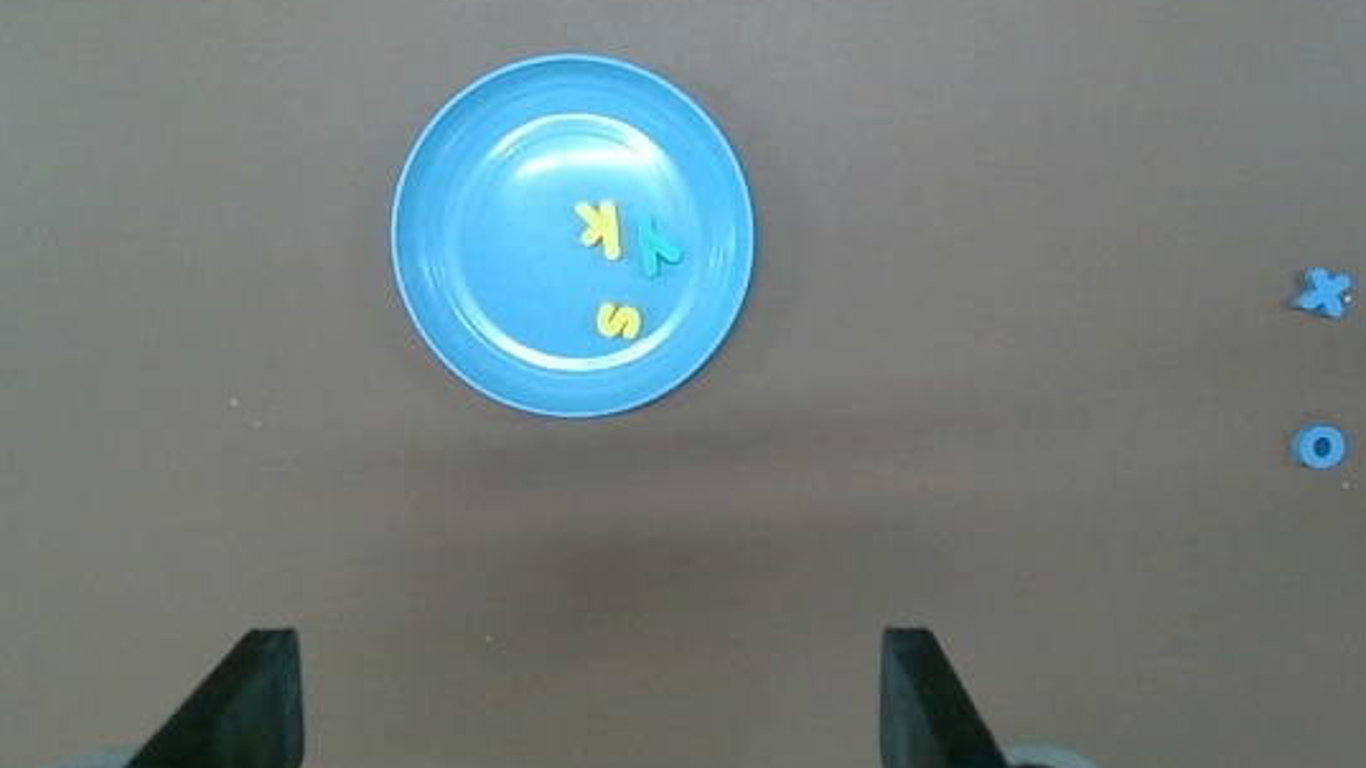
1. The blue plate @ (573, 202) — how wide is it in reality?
My estimate is 19.7 cm.
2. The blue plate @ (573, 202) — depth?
The blue plate @ (573, 202) sits about 55.0 cm away.
